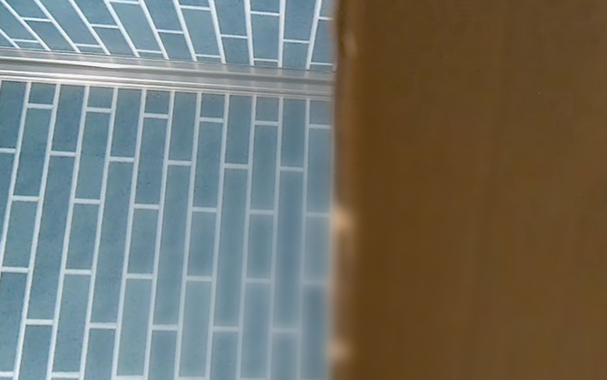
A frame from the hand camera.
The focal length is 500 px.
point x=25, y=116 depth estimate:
74.0 centimeters
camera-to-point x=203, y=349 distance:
70.2 centimeters
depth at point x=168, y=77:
74.5 centimeters
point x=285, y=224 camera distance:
73.8 centimeters
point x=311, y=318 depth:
71.8 centimeters
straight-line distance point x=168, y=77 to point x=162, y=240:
22.4 centimeters
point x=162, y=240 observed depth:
72.3 centimeters
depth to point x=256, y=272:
72.4 centimeters
